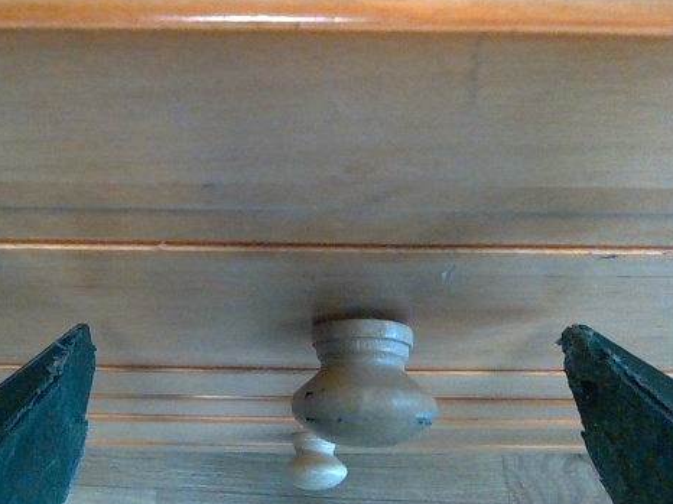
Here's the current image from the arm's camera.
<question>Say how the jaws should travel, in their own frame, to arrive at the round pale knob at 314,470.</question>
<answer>Right: 0.8 centimeters, down: 12.9 centimeters, forward: 6.6 centimeters</answer>
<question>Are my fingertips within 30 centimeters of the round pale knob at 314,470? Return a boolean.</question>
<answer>True</answer>
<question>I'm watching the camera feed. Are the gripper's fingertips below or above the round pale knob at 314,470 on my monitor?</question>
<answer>Above</answer>
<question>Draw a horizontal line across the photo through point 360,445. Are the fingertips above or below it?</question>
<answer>Above</answer>
